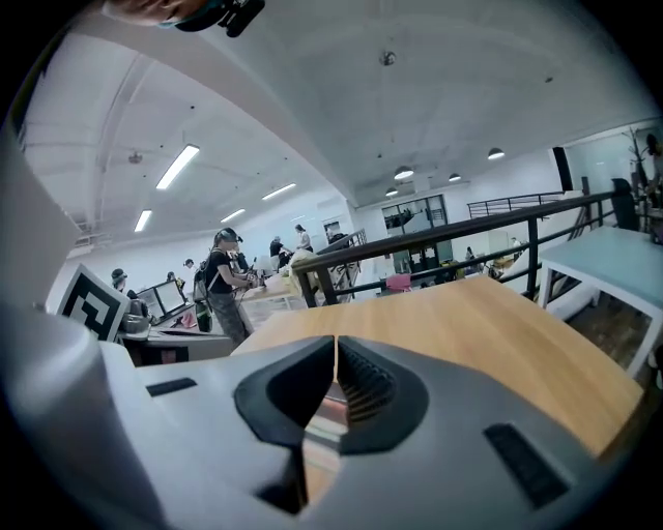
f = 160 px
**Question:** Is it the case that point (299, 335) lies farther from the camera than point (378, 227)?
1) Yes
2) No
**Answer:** 2) No

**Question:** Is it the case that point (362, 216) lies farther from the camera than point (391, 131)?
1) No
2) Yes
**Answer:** 2) Yes

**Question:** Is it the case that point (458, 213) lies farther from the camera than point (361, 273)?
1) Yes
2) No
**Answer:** 1) Yes

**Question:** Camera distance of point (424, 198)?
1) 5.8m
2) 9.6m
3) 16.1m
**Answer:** 1) 5.8m

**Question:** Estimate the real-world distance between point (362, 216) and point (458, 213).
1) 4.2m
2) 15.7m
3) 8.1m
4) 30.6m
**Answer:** 1) 4.2m

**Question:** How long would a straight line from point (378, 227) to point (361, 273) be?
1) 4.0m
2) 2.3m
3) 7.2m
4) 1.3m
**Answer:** 1) 4.0m

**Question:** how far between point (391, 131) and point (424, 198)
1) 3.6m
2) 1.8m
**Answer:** 1) 3.6m

